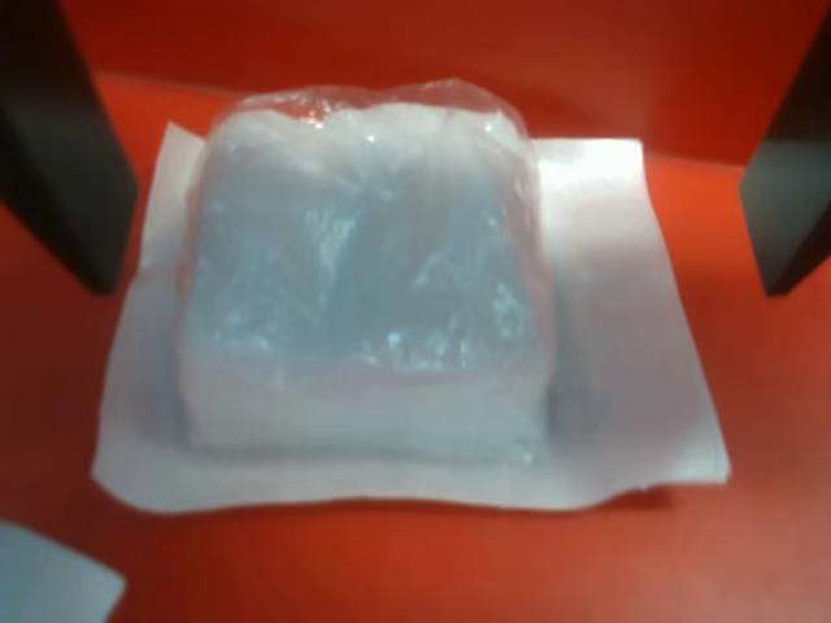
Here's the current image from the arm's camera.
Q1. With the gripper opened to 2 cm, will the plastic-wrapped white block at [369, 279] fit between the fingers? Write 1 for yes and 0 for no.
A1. 0

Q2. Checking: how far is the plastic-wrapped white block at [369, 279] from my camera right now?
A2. 10 cm

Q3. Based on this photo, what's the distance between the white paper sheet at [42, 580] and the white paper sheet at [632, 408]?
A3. 8 cm

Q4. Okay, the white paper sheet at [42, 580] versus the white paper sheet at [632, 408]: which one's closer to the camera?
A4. the white paper sheet at [42, 580]

